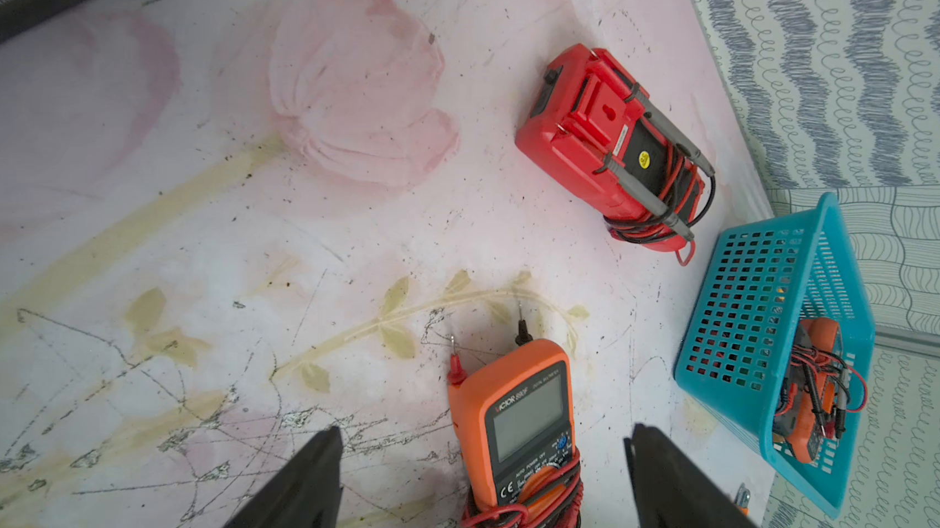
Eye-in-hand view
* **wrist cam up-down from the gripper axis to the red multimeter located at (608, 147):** up 2.2cm
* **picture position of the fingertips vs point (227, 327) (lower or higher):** lower
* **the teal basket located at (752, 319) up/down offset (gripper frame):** down 15.3cm
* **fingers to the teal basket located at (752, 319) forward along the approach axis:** 24.4cm
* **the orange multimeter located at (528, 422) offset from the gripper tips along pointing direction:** 10.0cm
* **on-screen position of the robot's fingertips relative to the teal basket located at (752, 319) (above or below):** below
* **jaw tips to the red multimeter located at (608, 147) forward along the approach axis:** 20.6cm
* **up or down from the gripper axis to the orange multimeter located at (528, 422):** down
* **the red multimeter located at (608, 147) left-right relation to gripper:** right
